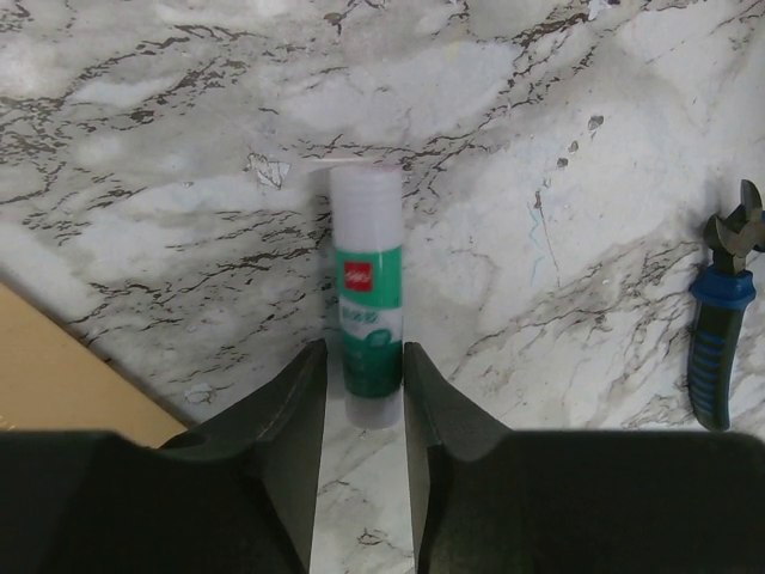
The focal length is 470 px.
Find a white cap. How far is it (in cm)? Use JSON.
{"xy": [367, 413], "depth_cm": 14.9}
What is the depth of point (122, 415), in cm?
13.0
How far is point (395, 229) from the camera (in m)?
0.13
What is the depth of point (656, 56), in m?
0.17
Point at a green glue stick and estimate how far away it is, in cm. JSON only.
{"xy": [367, 220], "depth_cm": 12.5}
